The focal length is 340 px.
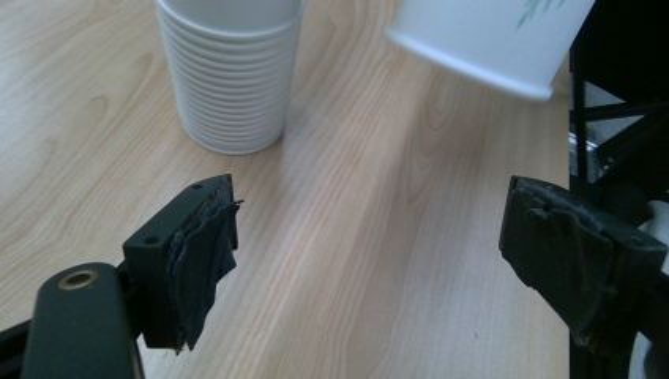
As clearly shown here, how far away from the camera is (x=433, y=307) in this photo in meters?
0.21

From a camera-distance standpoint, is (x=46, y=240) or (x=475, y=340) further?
(x=475, y=340)

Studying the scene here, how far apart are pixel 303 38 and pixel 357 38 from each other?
0.171 feet

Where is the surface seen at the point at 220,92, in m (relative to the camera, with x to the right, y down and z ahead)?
(-0.061, -0.052, 0.181)

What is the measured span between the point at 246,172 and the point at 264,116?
41mm

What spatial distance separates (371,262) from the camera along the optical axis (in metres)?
0.22

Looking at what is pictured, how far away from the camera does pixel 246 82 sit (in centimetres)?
17.9

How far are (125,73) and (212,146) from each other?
91mm

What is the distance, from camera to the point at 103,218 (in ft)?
0.63

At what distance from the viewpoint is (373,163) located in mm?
254

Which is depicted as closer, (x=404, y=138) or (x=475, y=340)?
(x=475, y=340)

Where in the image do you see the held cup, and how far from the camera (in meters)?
[489, 37], 0.108 meters

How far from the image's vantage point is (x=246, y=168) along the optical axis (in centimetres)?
22.9

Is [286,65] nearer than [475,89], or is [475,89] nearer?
[286,65]

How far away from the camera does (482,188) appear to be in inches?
10.50

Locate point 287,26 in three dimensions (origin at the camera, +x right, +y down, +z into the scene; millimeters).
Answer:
(-22, -79, 165)

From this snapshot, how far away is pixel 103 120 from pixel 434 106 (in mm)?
253

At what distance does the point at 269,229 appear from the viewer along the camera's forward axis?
212 mm
